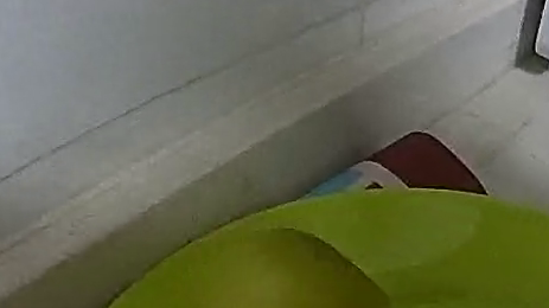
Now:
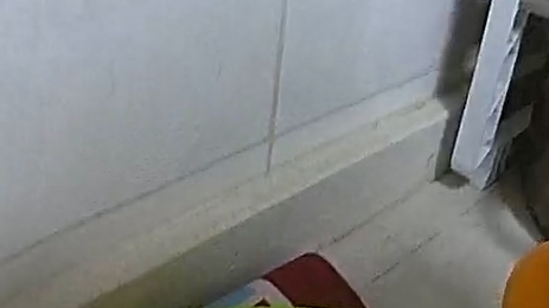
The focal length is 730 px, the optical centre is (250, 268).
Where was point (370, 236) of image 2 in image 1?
[465, 120]
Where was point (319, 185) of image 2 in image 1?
[415, 60]
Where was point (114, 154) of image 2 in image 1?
[204, 10]
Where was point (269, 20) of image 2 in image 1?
out of view
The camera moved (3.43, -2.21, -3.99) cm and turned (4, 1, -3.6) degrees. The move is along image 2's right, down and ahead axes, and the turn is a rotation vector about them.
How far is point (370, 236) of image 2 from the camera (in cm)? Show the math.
In image 1: (465, 120)
Lens distortion: too large to triangulate
Depth by eye ≈ 36.1 cm
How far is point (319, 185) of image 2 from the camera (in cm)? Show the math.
In image 1: (415, 60)
Lens distortion: too large to triangulate
Depth by eye ≈ 32.2 cm
